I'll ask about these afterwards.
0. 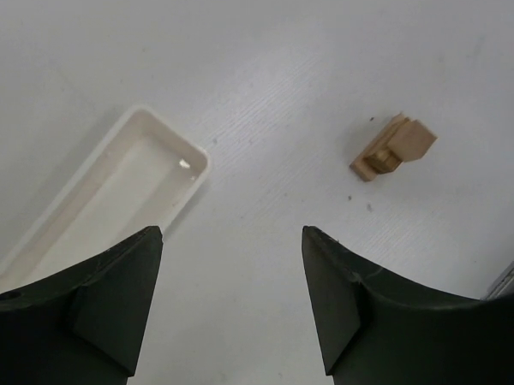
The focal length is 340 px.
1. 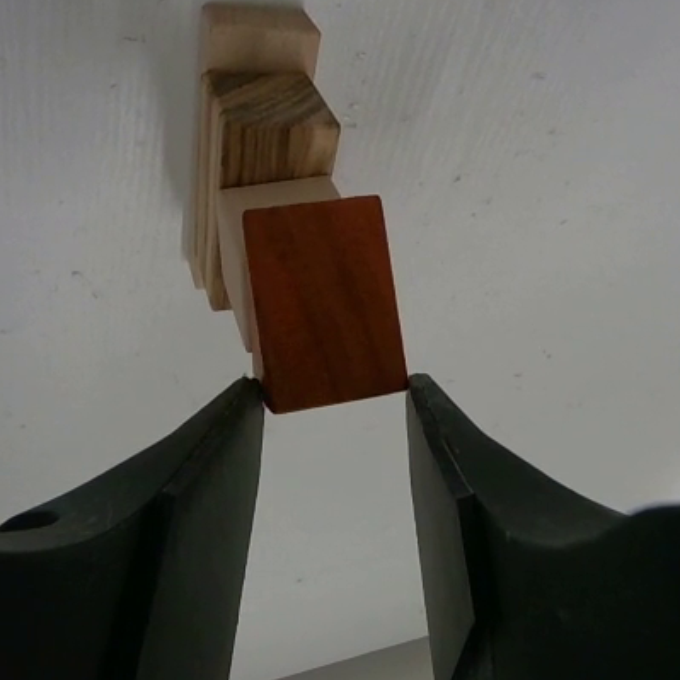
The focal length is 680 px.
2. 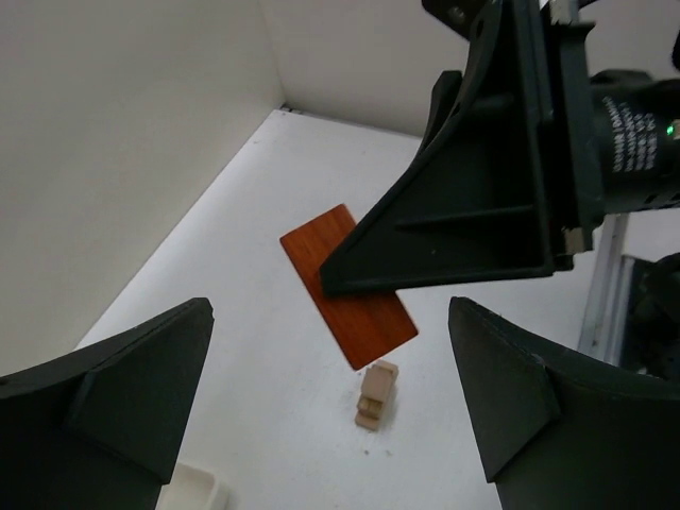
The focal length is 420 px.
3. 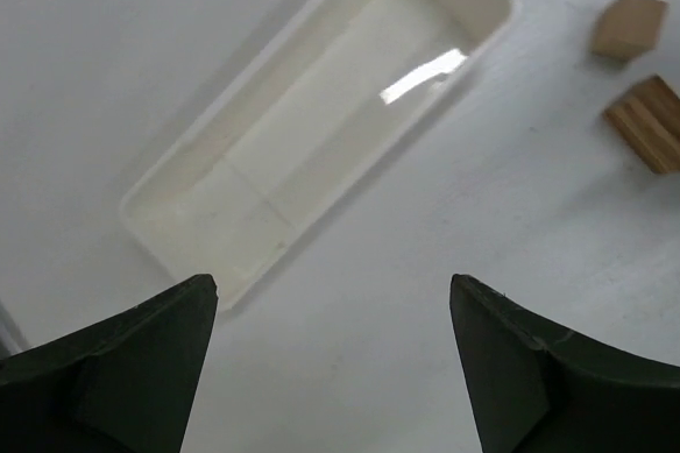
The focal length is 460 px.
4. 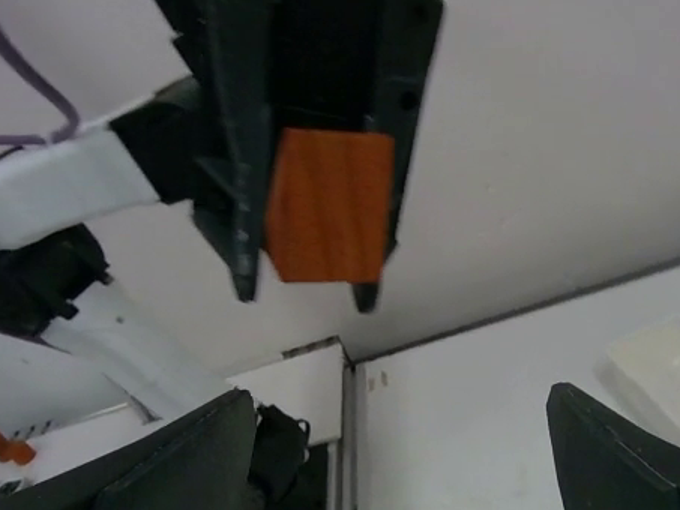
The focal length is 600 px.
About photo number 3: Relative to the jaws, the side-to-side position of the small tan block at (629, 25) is 7.3 in to the right.
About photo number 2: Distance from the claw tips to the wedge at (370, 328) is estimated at 0.8 in.
